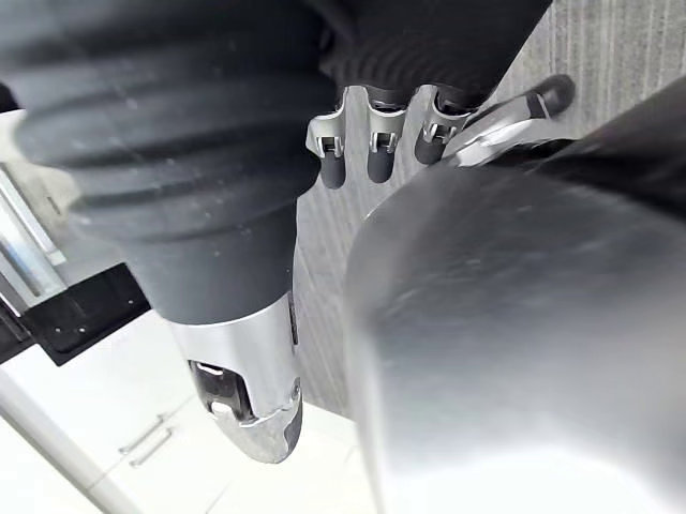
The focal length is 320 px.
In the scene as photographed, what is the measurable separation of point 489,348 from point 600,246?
0.031 metres

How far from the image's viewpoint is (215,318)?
6.0 centimetres

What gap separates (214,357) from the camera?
6.4 cm

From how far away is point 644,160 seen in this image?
0.236ft

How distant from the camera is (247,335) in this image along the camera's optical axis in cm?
6.4

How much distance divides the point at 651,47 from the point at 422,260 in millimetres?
574

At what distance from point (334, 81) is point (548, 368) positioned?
0.072 metres

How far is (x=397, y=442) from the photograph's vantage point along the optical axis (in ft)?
0.260

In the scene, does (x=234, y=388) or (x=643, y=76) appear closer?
(x=234, y=388)

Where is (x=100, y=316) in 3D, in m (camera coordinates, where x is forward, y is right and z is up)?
(0.699, -0.501, -0.102)

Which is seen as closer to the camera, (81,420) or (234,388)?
(234,388)

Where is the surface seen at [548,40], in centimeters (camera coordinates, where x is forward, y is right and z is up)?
(48.1, 31.8, 34.0)

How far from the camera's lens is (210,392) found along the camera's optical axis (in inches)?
2.78

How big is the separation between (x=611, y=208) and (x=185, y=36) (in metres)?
0.078

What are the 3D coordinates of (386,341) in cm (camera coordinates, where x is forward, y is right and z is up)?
(9.1, 1.5, -2.0)

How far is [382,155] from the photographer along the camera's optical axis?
176mm

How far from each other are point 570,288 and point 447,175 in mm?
62

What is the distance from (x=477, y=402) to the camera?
2.92 inches

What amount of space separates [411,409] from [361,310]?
3.3 centimetres

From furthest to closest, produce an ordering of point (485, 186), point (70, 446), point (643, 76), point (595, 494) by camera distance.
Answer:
point (70, 446) > point (643, 76) > point (485, 186) > point (595, 494)

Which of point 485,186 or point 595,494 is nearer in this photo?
point 595,494

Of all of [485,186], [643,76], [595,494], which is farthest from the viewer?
[643,76]

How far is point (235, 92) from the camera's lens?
0.045 meters
